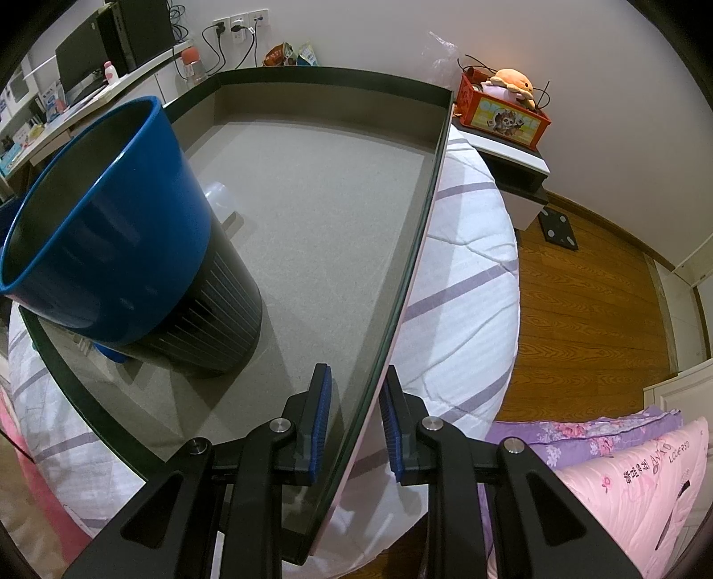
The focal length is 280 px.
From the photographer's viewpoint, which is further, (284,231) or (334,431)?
(284,231)

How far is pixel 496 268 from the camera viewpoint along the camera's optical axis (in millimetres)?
162

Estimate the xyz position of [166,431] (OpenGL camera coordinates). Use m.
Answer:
(-0.100, -0.069, -0.113)

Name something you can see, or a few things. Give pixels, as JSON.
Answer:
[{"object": "cup", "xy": [112, 214]}]

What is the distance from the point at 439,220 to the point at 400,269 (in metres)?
0.052

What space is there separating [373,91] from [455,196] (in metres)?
0.112

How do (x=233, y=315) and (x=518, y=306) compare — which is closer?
(x=233, y=315)

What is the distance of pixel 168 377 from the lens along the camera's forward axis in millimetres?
124

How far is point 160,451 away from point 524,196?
3.786 ft

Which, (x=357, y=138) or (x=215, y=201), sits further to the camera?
(x=357, y=138)

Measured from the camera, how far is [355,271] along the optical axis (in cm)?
15.3

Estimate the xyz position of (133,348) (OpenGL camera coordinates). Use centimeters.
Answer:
(-7.0, -1.4, -6.7)

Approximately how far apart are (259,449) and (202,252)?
61 millimetres

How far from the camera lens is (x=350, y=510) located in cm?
10.5

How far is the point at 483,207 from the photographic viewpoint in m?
0.183

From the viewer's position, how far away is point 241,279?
11.0 cm

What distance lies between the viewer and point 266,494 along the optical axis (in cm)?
5.2

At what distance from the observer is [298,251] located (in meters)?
0.158
